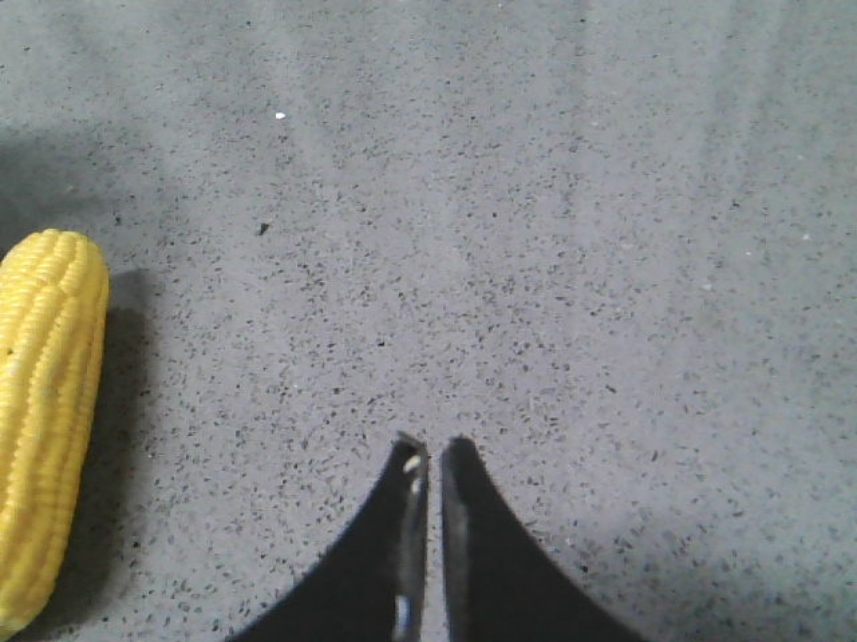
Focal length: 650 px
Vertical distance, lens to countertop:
8.3 in
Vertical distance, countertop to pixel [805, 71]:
0.0 in
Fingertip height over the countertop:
4.1 in
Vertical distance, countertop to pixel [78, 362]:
1.3 in
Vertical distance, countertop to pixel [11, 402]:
1.9 in
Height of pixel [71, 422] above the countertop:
1.1 in
